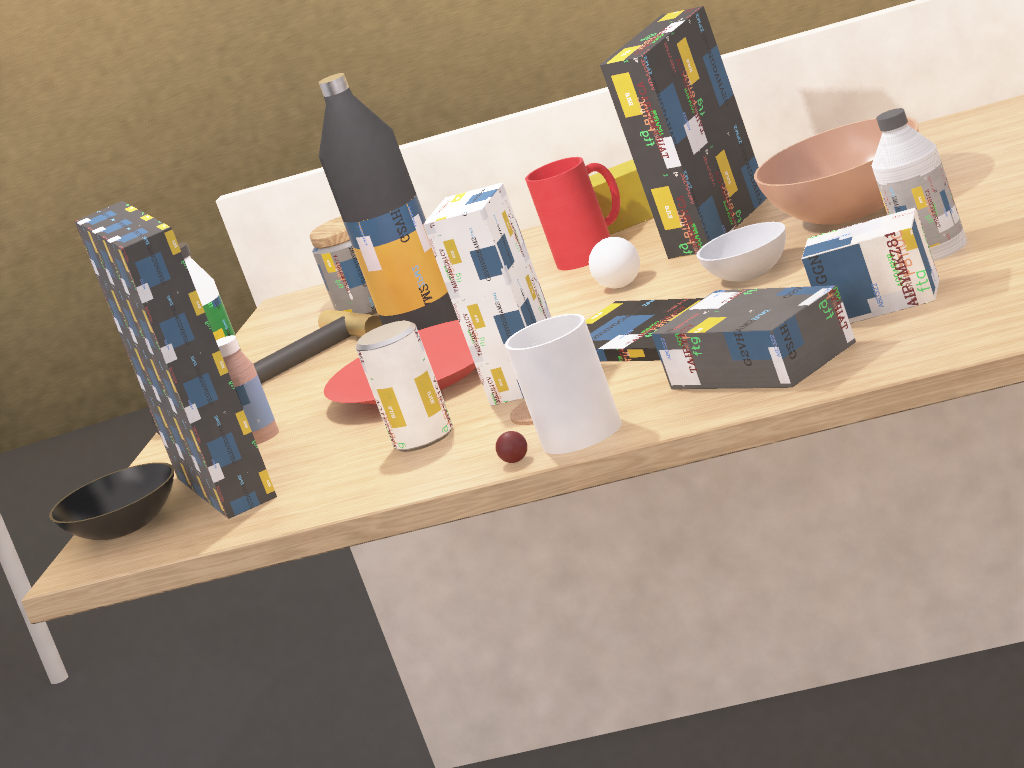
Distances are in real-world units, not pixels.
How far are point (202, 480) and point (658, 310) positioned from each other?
0.514 m

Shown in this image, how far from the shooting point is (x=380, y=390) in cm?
383.8

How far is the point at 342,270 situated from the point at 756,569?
2.175ft

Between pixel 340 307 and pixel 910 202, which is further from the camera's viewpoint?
pixel 340 307

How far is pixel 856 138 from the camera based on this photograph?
4182mm

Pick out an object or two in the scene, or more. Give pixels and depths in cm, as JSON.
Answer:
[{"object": "bowl", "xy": [744, 251], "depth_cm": 406.2}, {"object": "can", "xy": [404, 386], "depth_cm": 382.9}]

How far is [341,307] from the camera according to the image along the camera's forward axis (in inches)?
173.15

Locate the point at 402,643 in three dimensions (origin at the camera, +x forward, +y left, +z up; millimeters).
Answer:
(4771, 139, -330)

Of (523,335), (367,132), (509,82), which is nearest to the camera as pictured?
(523,335)

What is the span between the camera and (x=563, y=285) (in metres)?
4.236

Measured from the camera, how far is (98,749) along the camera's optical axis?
5.329 m

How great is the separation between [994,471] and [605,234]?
0.587 m

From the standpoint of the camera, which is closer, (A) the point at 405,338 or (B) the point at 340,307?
(A) the point at 405,338

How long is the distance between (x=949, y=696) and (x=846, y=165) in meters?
0.711

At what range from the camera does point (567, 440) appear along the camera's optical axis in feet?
12.060

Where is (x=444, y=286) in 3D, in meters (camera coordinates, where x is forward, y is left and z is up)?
(4.220, 0.076, 0.110)

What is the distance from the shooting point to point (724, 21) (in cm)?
660.2

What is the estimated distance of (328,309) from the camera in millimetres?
4487
